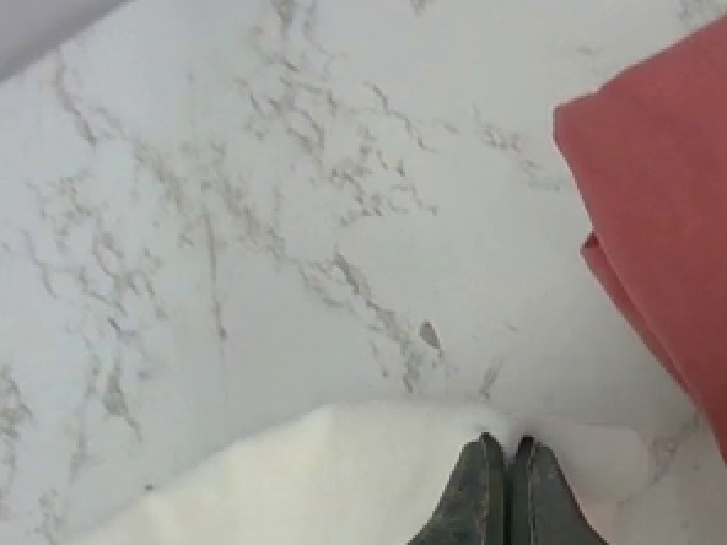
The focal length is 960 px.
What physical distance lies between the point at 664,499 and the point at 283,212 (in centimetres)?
25.3

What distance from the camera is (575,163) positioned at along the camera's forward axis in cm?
33.0

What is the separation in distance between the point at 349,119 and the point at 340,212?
0.054 m

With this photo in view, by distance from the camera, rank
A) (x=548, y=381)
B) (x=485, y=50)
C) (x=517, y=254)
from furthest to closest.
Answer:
(x=485, y=50)
(x=517, y=254)
(x=548, y=381)

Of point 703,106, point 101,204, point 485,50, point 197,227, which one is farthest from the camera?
point 101,204

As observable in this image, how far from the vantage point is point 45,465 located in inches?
21.02

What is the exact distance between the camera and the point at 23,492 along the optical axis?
535 mm

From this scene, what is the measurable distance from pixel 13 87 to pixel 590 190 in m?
0.490

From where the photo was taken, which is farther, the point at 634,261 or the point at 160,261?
the point at 160,261

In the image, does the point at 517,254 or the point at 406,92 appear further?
the point at 406,92

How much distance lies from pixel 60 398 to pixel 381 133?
0.228 m

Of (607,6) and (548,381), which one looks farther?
(607,6)

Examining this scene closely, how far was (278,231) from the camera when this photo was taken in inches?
19.88

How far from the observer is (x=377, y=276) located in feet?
1.506

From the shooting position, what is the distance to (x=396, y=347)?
43.7 centimetres

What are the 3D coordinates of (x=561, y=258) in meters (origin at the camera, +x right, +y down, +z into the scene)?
(0.085, -0.006, 0.406)

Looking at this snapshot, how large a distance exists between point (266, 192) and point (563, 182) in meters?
0.170

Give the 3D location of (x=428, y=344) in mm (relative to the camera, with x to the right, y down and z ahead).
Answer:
(30, 32, 428)

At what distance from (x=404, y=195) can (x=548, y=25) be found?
0.351 ft

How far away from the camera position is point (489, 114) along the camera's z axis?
45.8cm

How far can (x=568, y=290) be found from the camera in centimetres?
39.8

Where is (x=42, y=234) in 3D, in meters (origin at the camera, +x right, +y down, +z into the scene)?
(-0.188, -0.022, 0.613)

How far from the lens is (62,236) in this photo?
60.2 cm
